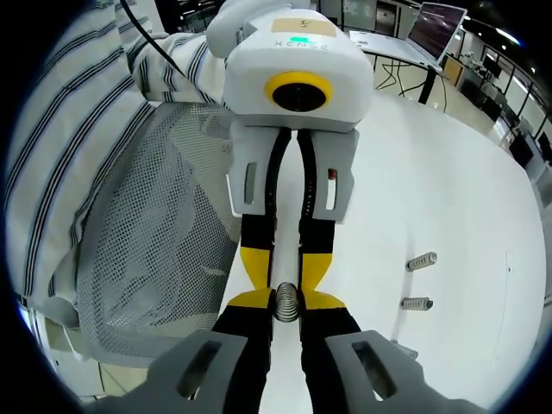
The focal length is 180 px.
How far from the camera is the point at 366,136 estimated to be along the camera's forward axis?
1.018 ft

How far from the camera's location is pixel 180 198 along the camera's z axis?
215 mm

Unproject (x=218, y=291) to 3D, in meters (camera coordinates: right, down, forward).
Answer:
(-0.101, 0.125, 0.253)

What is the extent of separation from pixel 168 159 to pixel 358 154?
29.7 centimetres

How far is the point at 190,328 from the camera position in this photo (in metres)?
0.19

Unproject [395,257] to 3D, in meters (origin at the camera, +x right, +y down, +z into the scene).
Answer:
(0.153, 0.063, 0.210)

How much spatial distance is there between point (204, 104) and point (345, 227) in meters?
0.27

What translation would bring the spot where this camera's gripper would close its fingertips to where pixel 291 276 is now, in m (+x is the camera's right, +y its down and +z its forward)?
(0.006, 0.020, 0.092)

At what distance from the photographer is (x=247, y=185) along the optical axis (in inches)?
4.53

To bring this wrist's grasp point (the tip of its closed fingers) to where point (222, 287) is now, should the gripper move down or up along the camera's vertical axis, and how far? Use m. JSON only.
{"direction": "down", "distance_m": 0.059}

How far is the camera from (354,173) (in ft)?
0.90

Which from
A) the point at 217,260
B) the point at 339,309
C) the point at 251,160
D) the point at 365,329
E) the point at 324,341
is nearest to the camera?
the point at 324,341

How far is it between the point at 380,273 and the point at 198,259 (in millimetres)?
249

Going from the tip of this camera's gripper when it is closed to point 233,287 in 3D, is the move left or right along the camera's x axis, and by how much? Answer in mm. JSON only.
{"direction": "left", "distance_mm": 69}

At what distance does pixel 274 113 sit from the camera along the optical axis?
0.09 metres

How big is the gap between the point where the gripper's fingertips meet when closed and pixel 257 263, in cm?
3.5

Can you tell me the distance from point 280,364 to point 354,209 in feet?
0.77

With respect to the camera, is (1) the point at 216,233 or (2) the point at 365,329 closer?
(2) the point at 365,329

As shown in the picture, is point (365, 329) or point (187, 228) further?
point (187, 228)

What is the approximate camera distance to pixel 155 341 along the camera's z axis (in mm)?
134

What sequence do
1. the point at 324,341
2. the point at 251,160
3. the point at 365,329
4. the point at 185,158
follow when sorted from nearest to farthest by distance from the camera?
1. the point at 324,341
2. the point at 251,160
3. the point at 365,329
4. the point at 185,158

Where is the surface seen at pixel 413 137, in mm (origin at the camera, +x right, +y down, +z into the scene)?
(287, -162, 304)

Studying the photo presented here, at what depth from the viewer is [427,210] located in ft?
0.76

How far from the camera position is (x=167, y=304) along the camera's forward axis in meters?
0.18

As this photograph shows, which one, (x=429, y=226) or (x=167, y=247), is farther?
(x=429, y=226)

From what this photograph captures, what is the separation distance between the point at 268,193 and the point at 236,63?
80mm

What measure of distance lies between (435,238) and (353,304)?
0.17 m
